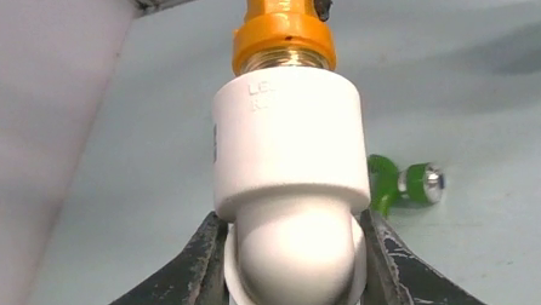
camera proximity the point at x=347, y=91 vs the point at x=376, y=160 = point at x=347, y=91
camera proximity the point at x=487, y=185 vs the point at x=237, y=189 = point at x=237, y=189
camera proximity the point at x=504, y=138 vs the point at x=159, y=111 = point at x=504, y=138
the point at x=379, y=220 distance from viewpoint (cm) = 12.8
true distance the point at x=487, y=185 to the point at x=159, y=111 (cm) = 49.8
